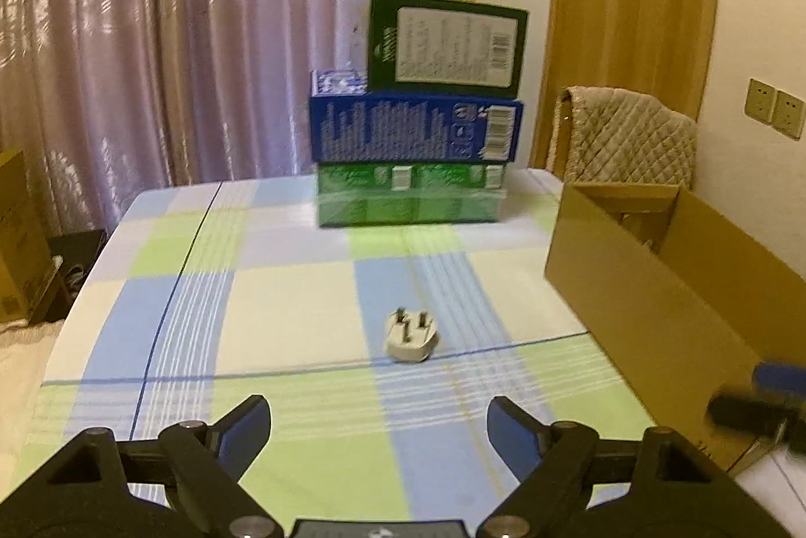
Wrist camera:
Is the small grey-white plug adapter narrower than 7 centimetres or not? Reply YES or NO.
Answer:
YES
With the cardboard box seen at (x=682, y=300) as the goal, is the required motion of the small grey-white plug adapter to the left or to the right in the image?
Answer:
right
